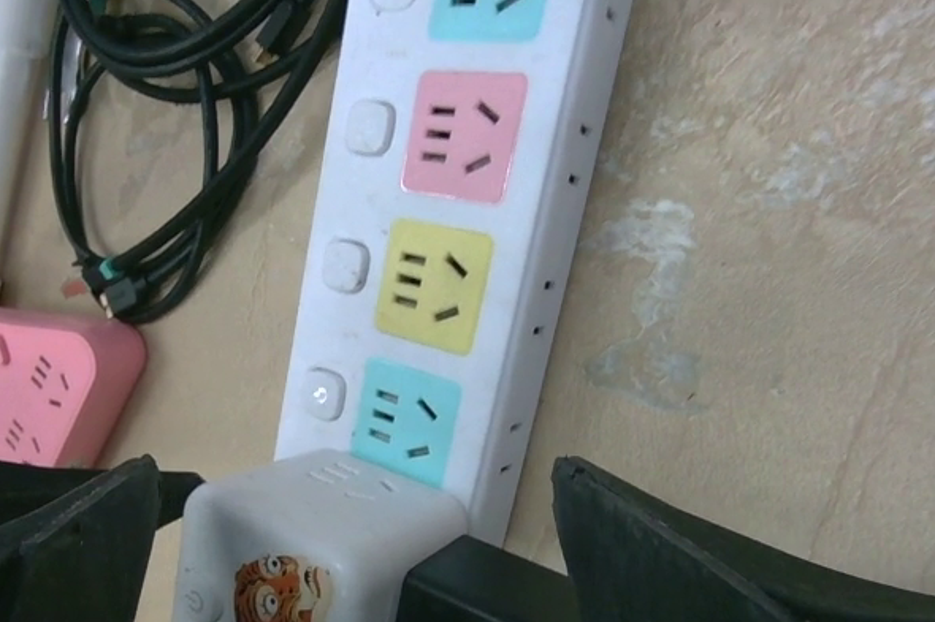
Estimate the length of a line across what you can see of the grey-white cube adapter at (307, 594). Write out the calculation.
Physical span ≈ 5.5 cm
Edge pixels: (181, 556), (393, 621)
Span in pixels = √((393 − 181)² + (621 − 556)²) = 222 px
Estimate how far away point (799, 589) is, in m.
0.080
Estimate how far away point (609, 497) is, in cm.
11.8
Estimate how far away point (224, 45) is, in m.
0.253
